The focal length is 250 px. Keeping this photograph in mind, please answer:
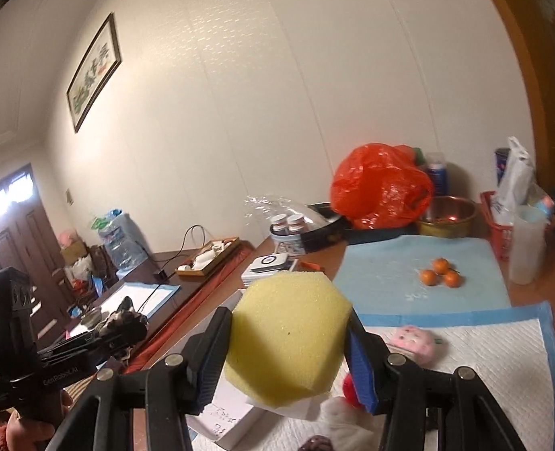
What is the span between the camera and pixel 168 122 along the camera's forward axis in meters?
1.10

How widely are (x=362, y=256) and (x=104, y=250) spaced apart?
8.820 feet

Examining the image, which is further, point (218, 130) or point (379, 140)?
point (218, 130)

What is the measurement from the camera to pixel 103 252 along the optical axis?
2.27 meters

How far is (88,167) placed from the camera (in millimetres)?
1732

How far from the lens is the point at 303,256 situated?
0.71 meters

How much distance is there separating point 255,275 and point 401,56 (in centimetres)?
79.9

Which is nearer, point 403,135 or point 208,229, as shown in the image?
point 403,135

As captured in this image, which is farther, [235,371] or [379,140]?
[379,140]

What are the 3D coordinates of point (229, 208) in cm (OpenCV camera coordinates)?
(-22.6, -8.2, 116.2)

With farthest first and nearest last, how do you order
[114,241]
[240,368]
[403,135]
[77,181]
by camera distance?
[77,181] > [114,241] > [403,135] > [240,368]

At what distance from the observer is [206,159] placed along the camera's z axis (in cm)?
109.4

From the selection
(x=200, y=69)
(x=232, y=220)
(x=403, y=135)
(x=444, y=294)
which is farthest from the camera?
(x=232, y=220)

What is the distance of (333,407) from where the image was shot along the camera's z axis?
0.798 ft

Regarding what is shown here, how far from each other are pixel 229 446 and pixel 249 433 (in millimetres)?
38

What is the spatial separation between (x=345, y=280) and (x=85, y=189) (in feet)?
8.47

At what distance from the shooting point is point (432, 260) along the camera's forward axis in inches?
19.05

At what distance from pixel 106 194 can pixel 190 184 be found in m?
1.13

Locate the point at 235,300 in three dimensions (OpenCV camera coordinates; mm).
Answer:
(-101, 178, 569)

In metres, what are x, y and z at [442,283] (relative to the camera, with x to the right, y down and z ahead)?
(0.332, 0.110, 0.410)

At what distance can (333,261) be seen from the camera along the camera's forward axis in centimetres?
63.8

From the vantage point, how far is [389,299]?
0.43 m

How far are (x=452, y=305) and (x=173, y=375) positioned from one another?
0.46m
